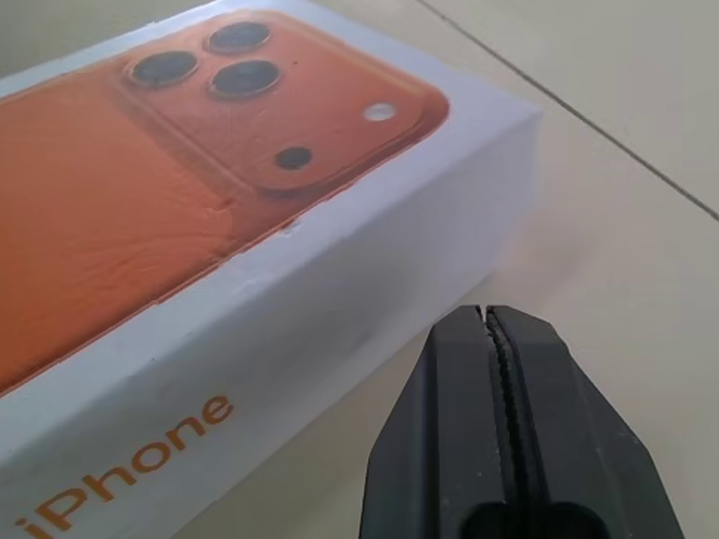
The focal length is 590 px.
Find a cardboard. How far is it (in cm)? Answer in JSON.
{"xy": [412, 213], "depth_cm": 10.8}
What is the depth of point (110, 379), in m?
0.08
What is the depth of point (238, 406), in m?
0.10
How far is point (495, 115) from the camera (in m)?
0.12
